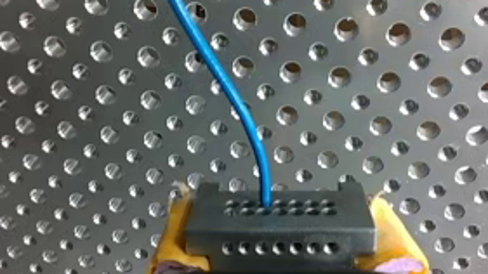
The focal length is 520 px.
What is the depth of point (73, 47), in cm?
22.1
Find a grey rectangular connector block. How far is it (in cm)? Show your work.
Pixel: (306, 234)
Edges: (186, 228), (374, 226)
Span in the image = sqrt((374 - 186)**2 + (228 - 226)**2) = 188 px
Actual span ~ 4.3 cm
Distance from the camera = focal length * actual span / span in the image = 520 * 4.3 / 188 = 11.9 cm
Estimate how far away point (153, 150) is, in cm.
24.3
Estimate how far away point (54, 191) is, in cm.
26.2
